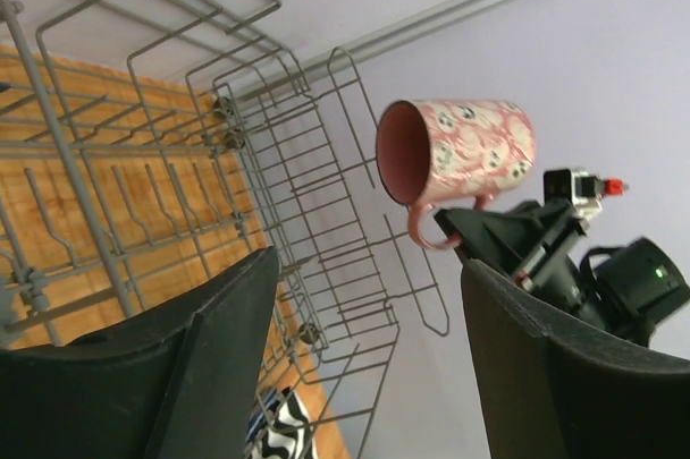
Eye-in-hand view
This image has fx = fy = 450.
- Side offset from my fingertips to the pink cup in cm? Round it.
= 5 right
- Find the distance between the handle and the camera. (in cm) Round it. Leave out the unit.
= 36
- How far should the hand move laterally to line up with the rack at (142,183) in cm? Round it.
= 26 left
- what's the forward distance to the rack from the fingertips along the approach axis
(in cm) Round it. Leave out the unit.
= 25
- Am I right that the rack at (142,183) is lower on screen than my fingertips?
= no
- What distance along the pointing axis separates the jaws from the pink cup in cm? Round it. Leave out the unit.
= 17
